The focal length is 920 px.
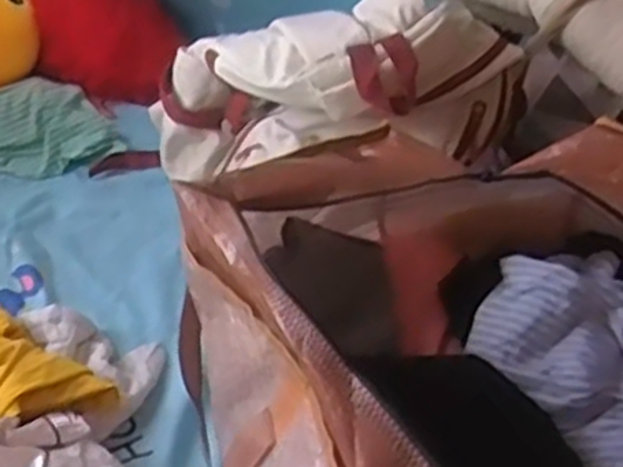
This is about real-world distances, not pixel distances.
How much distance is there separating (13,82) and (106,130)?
15.8cm

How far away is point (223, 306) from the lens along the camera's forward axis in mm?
741

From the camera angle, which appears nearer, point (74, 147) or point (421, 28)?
point (421, 28)

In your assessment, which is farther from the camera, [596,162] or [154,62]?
[154,62]

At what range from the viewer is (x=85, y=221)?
1142 mm

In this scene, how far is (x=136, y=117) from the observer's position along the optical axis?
126.3 centimetres

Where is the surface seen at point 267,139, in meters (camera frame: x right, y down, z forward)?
(-0.050, -0.108, 1.054)

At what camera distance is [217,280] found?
72.5cm

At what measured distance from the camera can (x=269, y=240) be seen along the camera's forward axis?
2.825ft

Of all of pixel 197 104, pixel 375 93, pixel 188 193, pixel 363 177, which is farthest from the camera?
pixel 197 104

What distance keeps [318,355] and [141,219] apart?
1.981ft

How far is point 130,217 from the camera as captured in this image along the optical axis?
1148 mm

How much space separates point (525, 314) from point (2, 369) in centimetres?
48.6

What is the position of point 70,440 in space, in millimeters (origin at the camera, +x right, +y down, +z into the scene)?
(-225, 194, 846)

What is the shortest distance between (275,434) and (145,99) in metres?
0.71

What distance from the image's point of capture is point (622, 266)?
0.92 m

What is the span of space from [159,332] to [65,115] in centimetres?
34.5

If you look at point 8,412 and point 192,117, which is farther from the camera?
point 192,117

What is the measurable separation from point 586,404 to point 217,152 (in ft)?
1.76

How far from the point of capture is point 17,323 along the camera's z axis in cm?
96.8

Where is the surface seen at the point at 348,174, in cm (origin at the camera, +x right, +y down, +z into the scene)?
(3.1, -5.0, 79.6)

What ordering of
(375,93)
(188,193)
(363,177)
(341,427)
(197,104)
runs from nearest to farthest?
(341,427)
(188,193)
(363,177)
(375,93)
(197,104)

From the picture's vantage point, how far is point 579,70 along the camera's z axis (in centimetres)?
110.0
